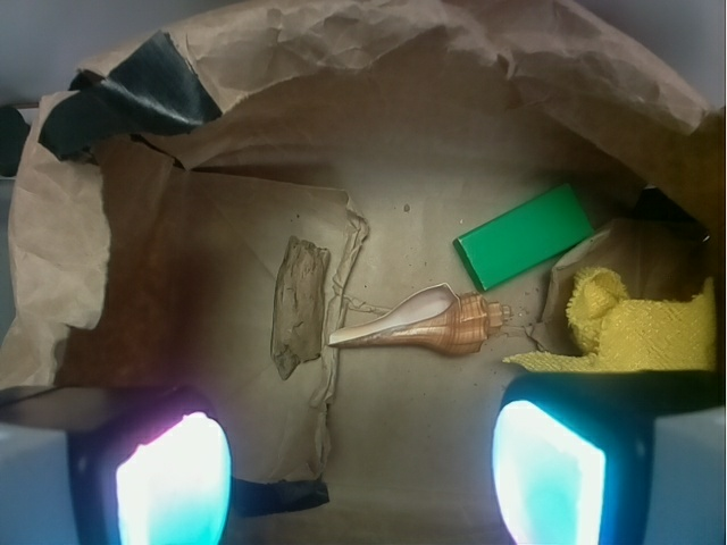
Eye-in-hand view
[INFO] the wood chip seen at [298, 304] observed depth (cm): 18
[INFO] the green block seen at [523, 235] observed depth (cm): 18
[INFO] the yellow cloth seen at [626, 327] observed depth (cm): 14
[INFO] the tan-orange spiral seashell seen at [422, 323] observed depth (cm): 17
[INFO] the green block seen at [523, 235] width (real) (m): 0.03
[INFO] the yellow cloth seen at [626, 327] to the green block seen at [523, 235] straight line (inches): 2
